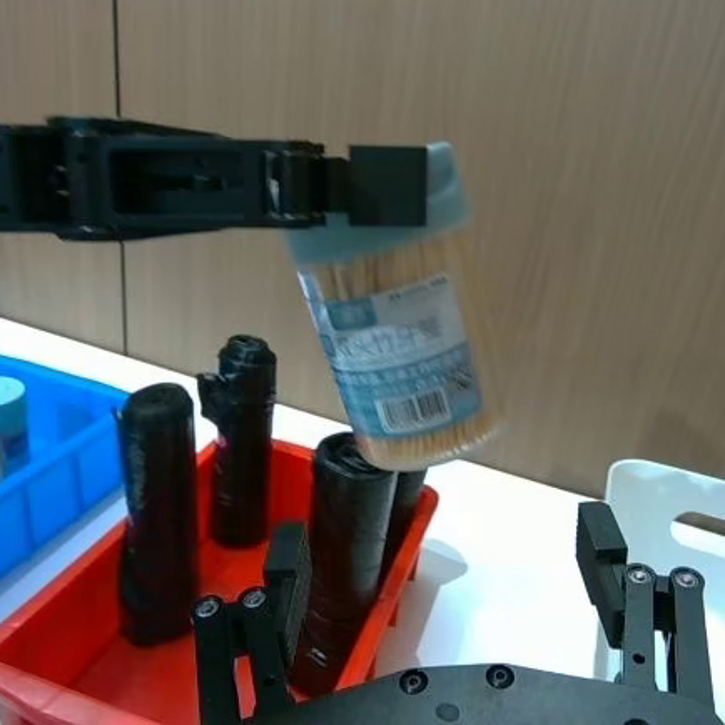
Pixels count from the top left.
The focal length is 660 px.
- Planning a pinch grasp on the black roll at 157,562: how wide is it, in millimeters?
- 36mm
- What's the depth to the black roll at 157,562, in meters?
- 0.380m
